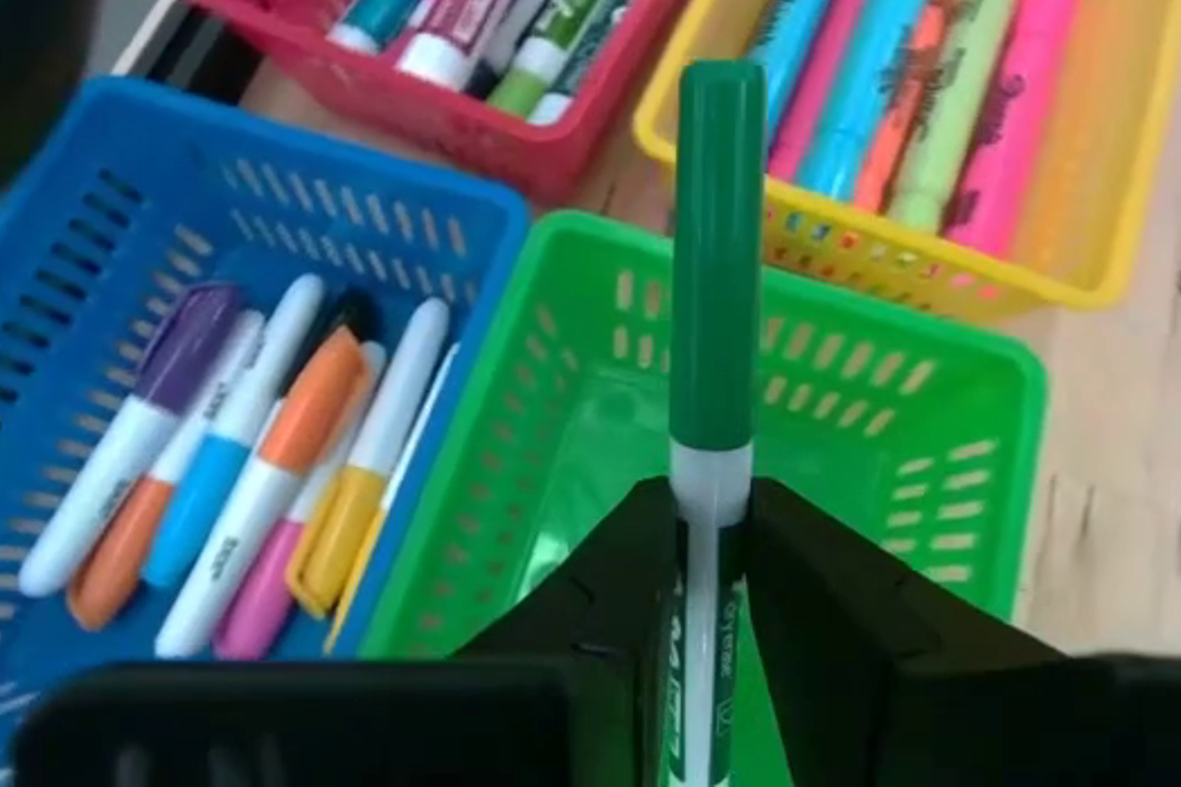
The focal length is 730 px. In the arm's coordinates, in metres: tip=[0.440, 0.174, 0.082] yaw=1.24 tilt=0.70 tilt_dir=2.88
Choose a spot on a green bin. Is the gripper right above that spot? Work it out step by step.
Green bin: at (891, 427)
Spot straight below the gripper: (714, 515)
Offset right in the image ~ 0.049 m
Offset up in the image ~ 0.036 m
Image right, in the arm's axes = (cos(yaw), sin(yaw)) = (cos(1.24), sin(1.24)) = (0.325, 0.946)
Image up, in the arm's axes = (-sin(yaw), cos(yaw)) = (-0.946, 0.325)
Move = offset right * image right + offset up * image up = 0.049 * (0.325, 0.946) + 0.036 * (-0.946, 0.325) = (-0.018, 0.058) m
New position = tip + move = (0.440, 0.174) + (-0.018, 0.058) = (0.422, 0.232) m
Length of the move = sqrt((-0.018)**2 + 0.058**2) = 0.061 m
Lined up (within 0.02 m)? 0.061 >= 0.02, so no
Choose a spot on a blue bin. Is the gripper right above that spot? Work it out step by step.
Blue bin: at (91, 240)
Spot straight below the gripper: (714, 515)
Offset right in the image ~ -0.149 m
Offset up in the image ~ 0.076 m
Image right, in the arm's axes = (cos(yaw), sin(yaw)) = (cos(1.24), sin(1.24)) = (0.325, 0.946)
Image up, in the arm's axes = (-sin(yaw), cos(yaw)) = (-0.946, 0.325)
Move = offset right * image right + offset up * image up = -0.149 * (0.325, 0.946) + 0.076 * (-0.946, 0.325) = (-0.120, -0.116) m
New position = tip + move = (0.440, 0.174) + (-0.120, -0.116) = (0.320, 0.058) m
Length of the move = sqrt((-0.120)**2 + (-0.116)**2) = 0.167 m
Lined up (within 0.02 m)? 0.167 >= 0.02, so no
